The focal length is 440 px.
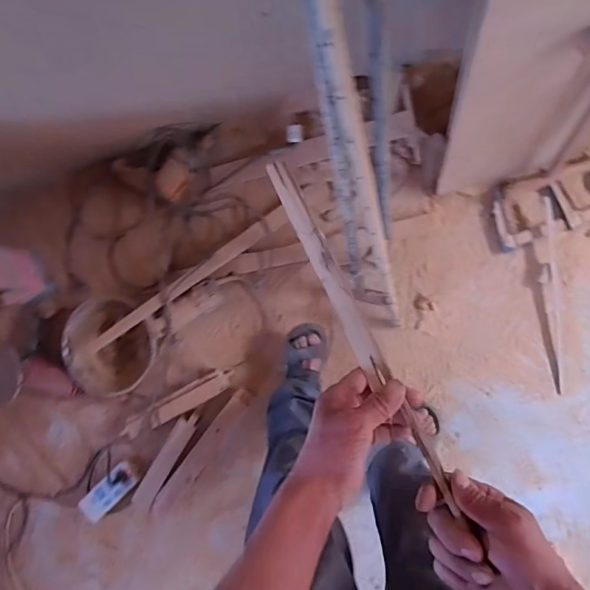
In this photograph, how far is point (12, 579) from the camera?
1399mm

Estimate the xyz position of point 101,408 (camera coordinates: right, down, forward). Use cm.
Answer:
(-57.7, 34.0, 130.3)

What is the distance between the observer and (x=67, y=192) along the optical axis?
1316 millimetres

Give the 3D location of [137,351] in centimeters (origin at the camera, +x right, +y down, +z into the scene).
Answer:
(-46.2, 16.7, 128.2)

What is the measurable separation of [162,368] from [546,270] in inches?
41.44

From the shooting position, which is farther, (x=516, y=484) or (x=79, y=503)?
(x=79, y=503)

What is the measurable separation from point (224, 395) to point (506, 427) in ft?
2.467

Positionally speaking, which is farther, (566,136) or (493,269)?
(493,269)

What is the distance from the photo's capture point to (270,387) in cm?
117.6

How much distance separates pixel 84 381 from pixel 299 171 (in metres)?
0.832

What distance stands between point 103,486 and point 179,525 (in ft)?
0.842

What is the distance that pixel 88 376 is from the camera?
4.141 feet

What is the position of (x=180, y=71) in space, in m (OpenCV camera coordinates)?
(-0.311, -0.607, 1.182)

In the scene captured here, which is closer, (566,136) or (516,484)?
(566,136)

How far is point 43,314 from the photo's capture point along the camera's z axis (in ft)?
4.216

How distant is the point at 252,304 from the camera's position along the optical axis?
1210mm

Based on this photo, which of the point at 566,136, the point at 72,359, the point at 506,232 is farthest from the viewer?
the point at 72,359

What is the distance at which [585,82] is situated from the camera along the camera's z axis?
2.484 ft

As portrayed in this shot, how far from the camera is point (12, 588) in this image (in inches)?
55.22

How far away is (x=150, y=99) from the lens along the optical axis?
3.925 ft

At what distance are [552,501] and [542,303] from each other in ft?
1.671

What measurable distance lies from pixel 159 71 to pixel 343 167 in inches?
29.07

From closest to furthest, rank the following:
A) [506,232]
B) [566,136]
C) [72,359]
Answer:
[566,136]
[506,232]
[72,359]
